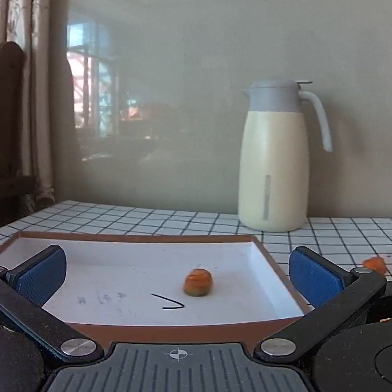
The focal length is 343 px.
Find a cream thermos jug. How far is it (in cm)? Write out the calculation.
Location: (275, 157)
Edge pixels: (279, 232), (292, 80)
Apparent size = sqrt((292 - 279)^2 + (232 - 80)^2) = 153 px
True size ≈ 27.6 cm
Depth = focal length * true size / apparent size = 343 * 27.6 / 153 = 61.9 cm
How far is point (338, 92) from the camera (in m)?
0.673
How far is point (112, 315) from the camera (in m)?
0.333
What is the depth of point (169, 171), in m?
0.794
